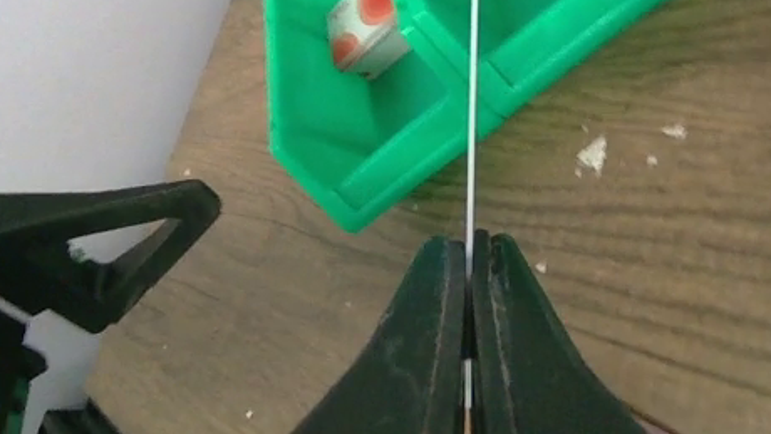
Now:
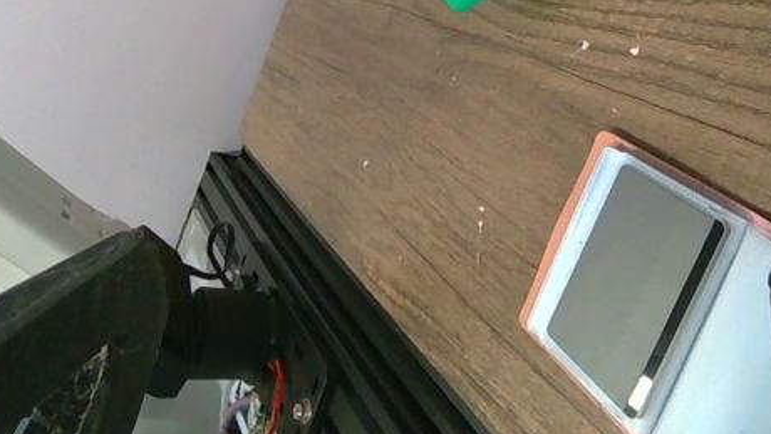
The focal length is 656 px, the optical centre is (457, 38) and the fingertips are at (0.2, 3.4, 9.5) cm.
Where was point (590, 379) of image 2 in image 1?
out of view
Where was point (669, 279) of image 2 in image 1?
out of view
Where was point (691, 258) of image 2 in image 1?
out of view
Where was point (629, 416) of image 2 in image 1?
out of view
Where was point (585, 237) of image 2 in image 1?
out of view
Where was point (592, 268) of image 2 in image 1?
out of view
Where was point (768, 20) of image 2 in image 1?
[669, 231]
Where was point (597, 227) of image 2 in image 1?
out of view
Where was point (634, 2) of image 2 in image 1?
[533, 214]
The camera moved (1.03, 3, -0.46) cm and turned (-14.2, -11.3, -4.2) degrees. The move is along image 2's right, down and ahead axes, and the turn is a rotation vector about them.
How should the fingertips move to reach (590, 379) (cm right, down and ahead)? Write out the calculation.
Match in image 1: out of view, so can't triangulate
Depth: about 27.1 cm
Right of the camera: about 5.6 cm
Down from the camera: about 14.2 cm
Offset = (right, down, depth) - fingertips = (5.6, 14.2, 27.1) - (0.2, 3.4, 9.5) = (5.4, 10.8, 17.6) cm
Between the fingers? no
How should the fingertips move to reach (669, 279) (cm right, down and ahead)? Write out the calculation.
Match in image 1: out of view, so can't triangulate
Depth: about 25.7 cm
Right of the camera = (x - centre x) * depth / focal length = (669 - 457) * 25.7 / 656 = 8.3 cm
Down from the camera = (y - centre y) * depth / focal length = (279 - 38) * 25.7 / 656 = 9.4 cm
Offset = (right, down, depth) - fingertips = (8.3, 9.4, 25.7) - (0.2, 3.4, 9.5) = (8.1, 6.0, 16.2) cm
Between the fingers? no
